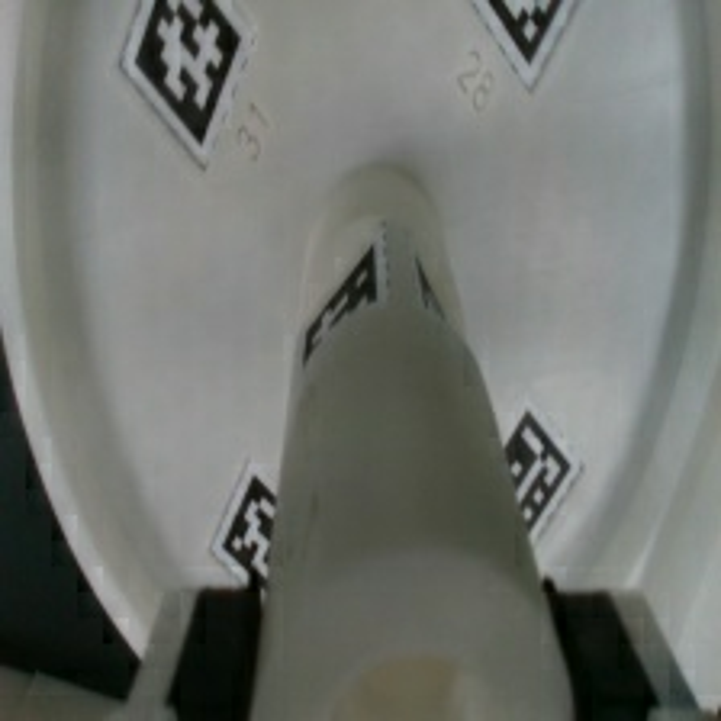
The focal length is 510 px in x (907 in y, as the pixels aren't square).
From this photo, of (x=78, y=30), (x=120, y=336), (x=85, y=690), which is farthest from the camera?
(x=85, y=690)

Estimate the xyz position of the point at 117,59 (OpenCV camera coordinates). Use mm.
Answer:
(-66, -44, 136)

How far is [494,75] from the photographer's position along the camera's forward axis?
0.138 metres

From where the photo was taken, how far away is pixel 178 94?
0.455 feet

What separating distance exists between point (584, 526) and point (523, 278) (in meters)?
0.056

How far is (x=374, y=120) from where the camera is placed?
14.1cm

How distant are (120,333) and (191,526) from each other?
0.141ft

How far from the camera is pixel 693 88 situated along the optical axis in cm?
13.9

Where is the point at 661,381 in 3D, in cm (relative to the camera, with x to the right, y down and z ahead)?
(9.1, 0.5, 15.7)

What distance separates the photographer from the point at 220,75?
0.138 meters

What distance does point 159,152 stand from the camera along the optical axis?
14.2cm

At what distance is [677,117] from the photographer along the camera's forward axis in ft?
0.458

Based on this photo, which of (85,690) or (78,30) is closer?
(78,30)

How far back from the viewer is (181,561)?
175 millimetres

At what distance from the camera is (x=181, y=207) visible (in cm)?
14.6

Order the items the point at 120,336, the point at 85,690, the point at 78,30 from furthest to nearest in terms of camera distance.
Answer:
the point at 85,690 > the point at 120,336 > the point at 78,30

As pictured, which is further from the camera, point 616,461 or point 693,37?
point 616,461

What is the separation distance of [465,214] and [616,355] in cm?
5.4

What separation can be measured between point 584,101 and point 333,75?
6.9cm

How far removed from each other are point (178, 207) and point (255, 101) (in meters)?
0.029

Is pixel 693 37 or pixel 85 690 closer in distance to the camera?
pixel 693 37

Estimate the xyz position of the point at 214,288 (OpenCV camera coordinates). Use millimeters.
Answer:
(-45, -11, 152)

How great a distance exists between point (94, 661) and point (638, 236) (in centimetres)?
20.1
